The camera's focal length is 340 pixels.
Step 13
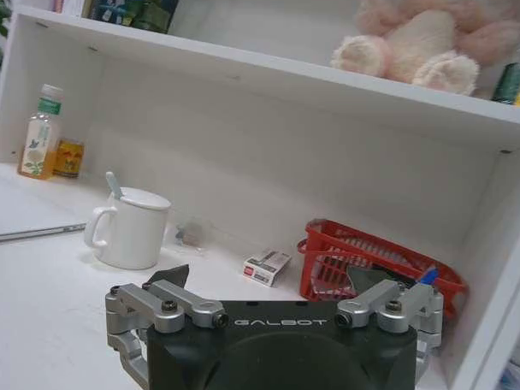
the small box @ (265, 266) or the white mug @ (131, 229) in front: the white mug
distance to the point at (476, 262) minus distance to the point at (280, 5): -23.5 cm
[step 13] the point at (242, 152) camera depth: 76.8 cm
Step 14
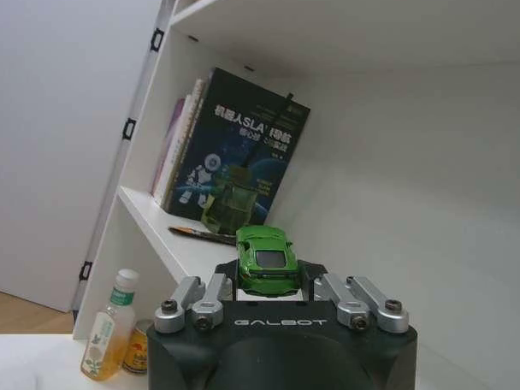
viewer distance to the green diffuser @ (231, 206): 52.2 cm
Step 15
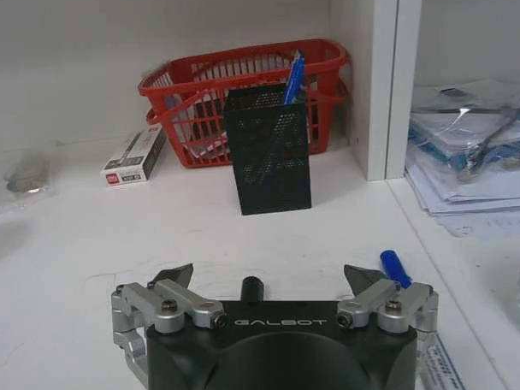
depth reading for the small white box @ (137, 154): 45.7 cm
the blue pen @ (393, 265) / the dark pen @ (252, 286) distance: 10.3 cm
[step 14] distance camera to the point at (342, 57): 50.5 cm
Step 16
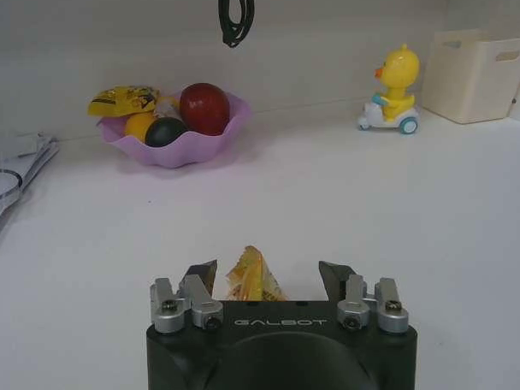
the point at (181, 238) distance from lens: 31.7 cm
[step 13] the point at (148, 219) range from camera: 45.5 cm
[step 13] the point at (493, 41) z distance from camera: 48.6 cm
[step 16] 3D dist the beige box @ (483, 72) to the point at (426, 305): 41.5 cm
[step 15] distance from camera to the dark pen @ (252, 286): 24.8 cm
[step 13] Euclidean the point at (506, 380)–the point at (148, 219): 49.4 cm
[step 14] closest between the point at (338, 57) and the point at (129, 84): the point at (338, 57)
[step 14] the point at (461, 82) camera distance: 40.2 cm
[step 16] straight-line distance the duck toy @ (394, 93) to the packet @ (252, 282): 40.9 cm
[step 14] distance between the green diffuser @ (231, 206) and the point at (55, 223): 180.4 cm
